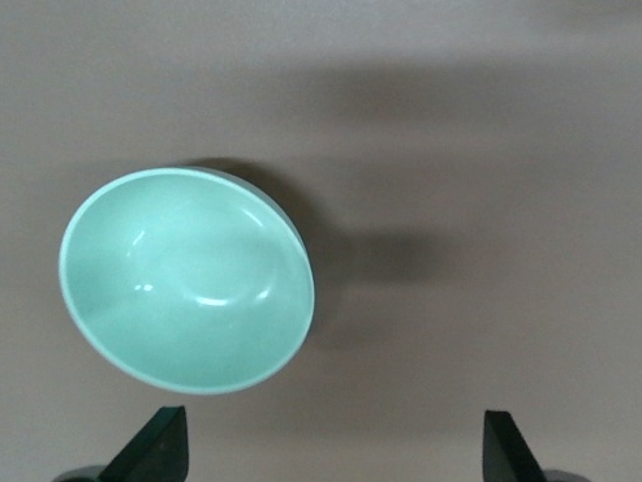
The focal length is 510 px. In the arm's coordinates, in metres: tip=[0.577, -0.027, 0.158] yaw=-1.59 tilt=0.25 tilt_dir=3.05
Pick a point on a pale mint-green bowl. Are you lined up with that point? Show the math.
Pale mint-green bowl: at (189, 288)
Going straight down, the gripper lands at: (357, 239)
Gap right in the picture ≈ -0.108 m
Gap up in the picture ≈ -0.031 m
Picture right, in the arm's axes = (cos(yaw), sin(yaw)) = (cos(-1.59), sin(-1.59)) = (-0.019, -1.000)
Picture up, in the arm's axes = (-sin(yaw), cos(yaw)) = (1.000, -0.019)
Move = gap right · picture right + gap up · picture up = -0.108 · (-0.019, -1.000) + (-0.031) · (1.000, -0.019) = (-0.029, 0.109) m
New position = tip + move = (0.577, -0.027) + (-0.029, 0.109) = (0.548, 0.082) m
Length of the move = √((-0.029)² + 0.109²) = 0.113 m
Lined up (within 0.02 m)? 0.113 ≥ 0.02, so no
